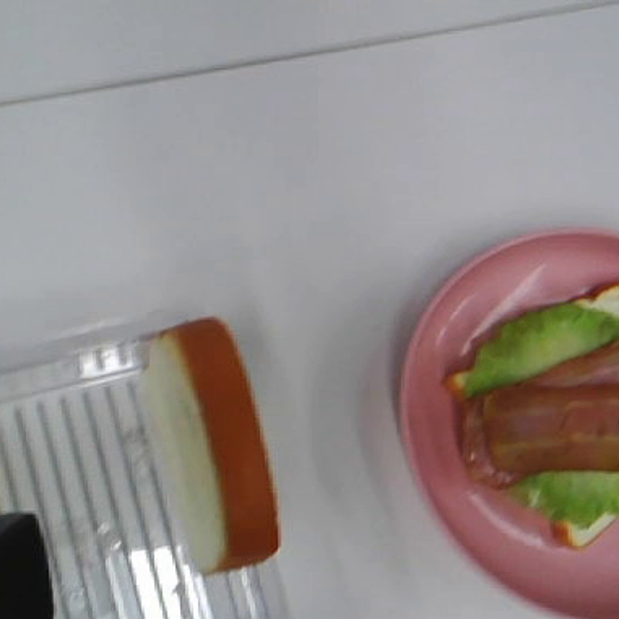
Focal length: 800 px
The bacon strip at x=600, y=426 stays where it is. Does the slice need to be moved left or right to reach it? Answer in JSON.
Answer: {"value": "right"}
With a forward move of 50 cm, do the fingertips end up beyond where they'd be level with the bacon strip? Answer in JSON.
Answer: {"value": true}
